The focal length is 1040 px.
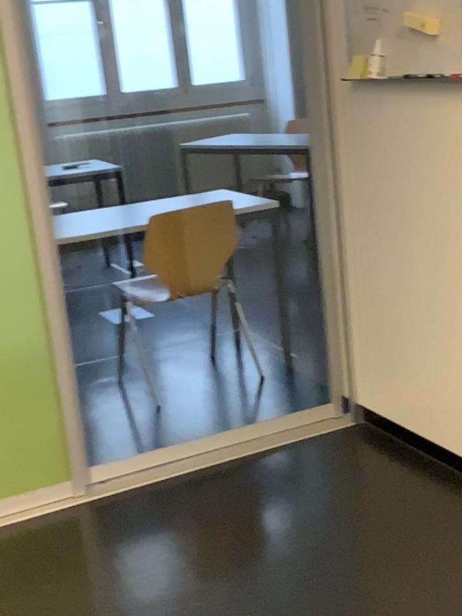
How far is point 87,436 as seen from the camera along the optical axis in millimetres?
4107

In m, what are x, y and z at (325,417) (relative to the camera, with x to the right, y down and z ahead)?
(0.36, 0.42, 3.96)

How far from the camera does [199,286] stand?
4.41 m

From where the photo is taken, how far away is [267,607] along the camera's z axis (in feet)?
8.99

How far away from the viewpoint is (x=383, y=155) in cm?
345

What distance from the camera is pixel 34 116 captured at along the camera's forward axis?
3329 mm

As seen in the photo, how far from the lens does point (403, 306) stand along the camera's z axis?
352cm

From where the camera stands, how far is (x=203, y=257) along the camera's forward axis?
4.33m

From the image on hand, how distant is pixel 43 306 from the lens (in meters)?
3.42

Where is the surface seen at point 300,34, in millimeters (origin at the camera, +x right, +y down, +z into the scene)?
(255, -991, 3747)

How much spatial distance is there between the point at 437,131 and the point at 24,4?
1324mm

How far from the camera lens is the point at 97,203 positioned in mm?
4850

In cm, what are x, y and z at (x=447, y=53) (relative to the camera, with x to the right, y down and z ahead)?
(63, -74, 297)
